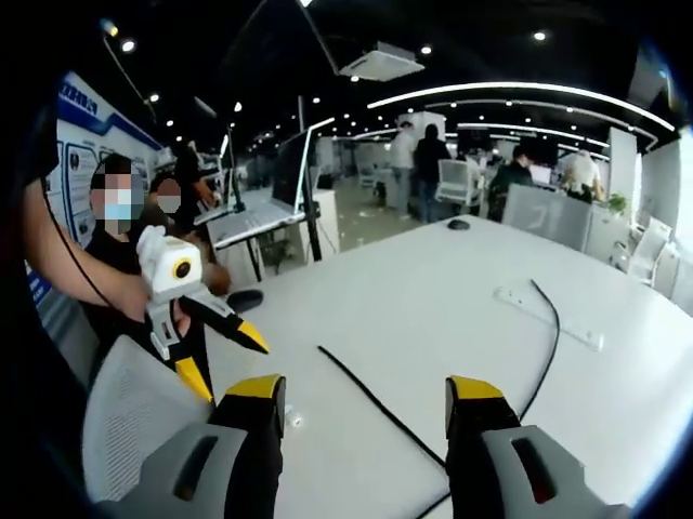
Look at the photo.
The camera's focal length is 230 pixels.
Tell me the distance from the viewpoint to the spot at (421, 252).
a. 1.1 m
b. 0.4 m
c. 0.7 m
d. 1.7 m
=> c
Estimate how far from the lens the spot at (494, 94) is.
a. 6.3 m
b. 3.0 m
c. 1.4 m
=> b
Find the real distance, not the image one, between the spot at (496, 146) and the spot at (418, 210).
a. 3.6 m
b. 2.1 m
=> b
I'm checking: the spot at (383, 77) further than 6.5 m from the camera?
a. No
b. Yes
=> a
